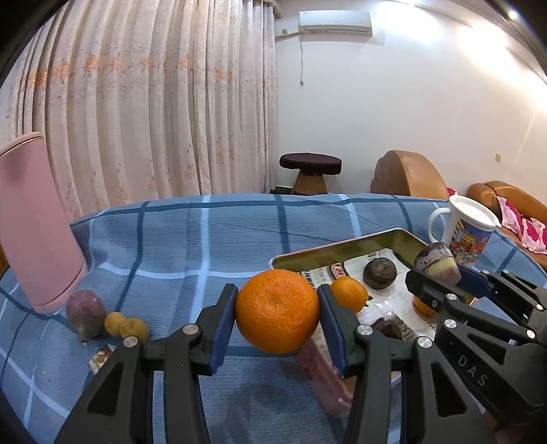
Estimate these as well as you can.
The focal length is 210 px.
From the camera's viewpoint, the closer of the spot at (356, 330) and the spot at (249, 102) is the spot at (356, 330).
Depth-wise, of the spot at (281, 76) and the spot at (172, 164), the nearer is the spot at (172, 164).
Looking through the camera, the spot at (184, 190) is about 1.28 m away.
The distance of the spot at (249, 102) from the spot at (281, 76) is about 0.72 m.
The distance from the camera to the spot at (322, 123) is 2.17 m.
Straight-line distance, the spot at (172, 164) to the spot at (184, 190): 0.19 m.
